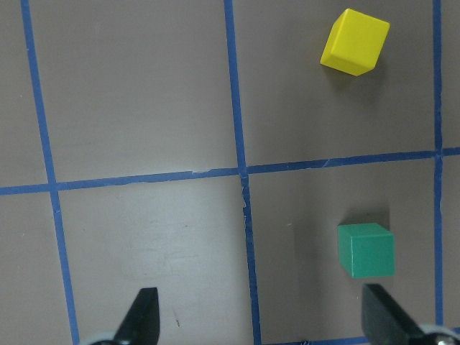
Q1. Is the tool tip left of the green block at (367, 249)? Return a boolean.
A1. True

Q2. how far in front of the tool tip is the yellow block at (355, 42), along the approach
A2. Roughly 207 mm

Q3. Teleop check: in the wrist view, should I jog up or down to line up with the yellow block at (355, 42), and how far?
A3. Up 171 mm

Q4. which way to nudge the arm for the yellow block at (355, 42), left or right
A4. Right

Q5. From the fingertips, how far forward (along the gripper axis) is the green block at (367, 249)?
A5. Roughly 207 mm

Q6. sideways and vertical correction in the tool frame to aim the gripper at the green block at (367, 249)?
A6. Right 137 mm; down 51 mm

